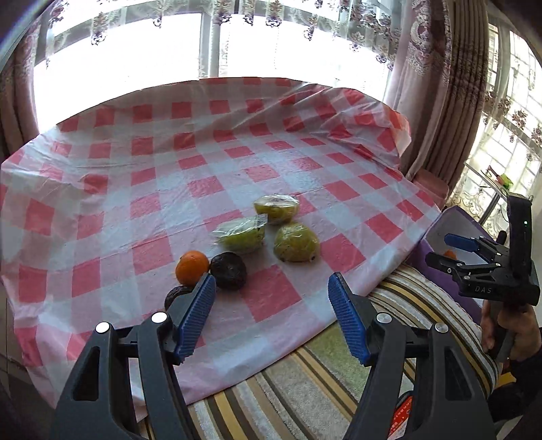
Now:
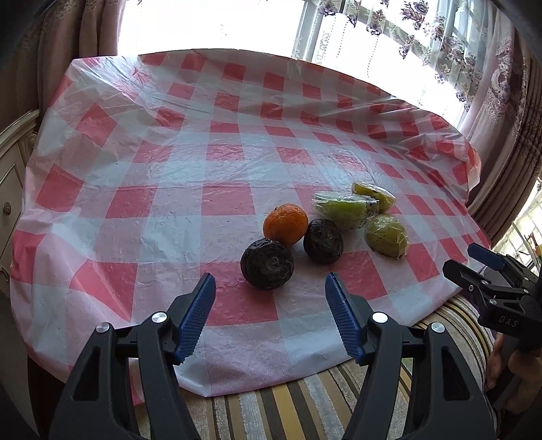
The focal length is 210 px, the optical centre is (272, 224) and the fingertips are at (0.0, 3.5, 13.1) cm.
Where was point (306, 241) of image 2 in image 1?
[212, 277]
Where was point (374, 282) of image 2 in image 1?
[286, 292]
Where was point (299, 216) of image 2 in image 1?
[196, 261]
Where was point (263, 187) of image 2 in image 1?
[177, 232]
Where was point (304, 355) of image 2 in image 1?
[231, 368]
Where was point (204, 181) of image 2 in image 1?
[131, 242]
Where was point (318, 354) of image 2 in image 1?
[242, 365]
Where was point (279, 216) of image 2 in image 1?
[181, 266]
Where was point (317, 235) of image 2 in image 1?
[218, 271]
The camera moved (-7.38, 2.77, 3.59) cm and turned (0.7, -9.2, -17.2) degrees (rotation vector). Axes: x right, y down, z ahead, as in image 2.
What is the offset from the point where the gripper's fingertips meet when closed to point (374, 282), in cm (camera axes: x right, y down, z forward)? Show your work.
Same point in image 1: (286, 292)
Lens distortion: too large to triangulate
Depth by eye ≈ 18.5 cm
Right of the camera ≈ 10.1 cm
Down from the camera ≈ 5.7 cm
Offset = (right, down, depth) − fingertips = (10.1, 5.7, 18.5) − (0.0, 3.5, 13.1) = (10.1, 2.2, 5.4) cm
Between the fingers? no
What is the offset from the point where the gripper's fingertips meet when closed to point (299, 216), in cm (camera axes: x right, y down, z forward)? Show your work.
Same point in image 1: (196, 261)
Lens distortion: small
With the camera's turn undone = (196, 261) rotated by (-0.7, 9.2, 17.2) degrees = (224, 244)
Disparity in x = 224 − 299 = -75 px
Pixels from centre = 224 − 272 = -48 px
Depth = (focal length × move right − pixels from centre × move ahead) / disparity = (210 × (-7.38) − (-48) × 3.59) / (-75) = (-1549.8 − (-172.32)) / (-75) = -1377.48 / (-75) = 18.4 cm
Right of the camera = (x − centre x) × depth / focal length = (299 − 272) × 18.4 / 210 = 2.4 cm
Down from the camera = (y − centre y) × depth / focal length = (216 − 224) × 18.4 / 210 = -0.7 cm
Offset = (right, down, depth) − fingertips = (2.4, -0.7, 18.4) − (0.0, 3.5, 13.1) = (2.4, -4.2, 5.3) cm
Between the fingers? no
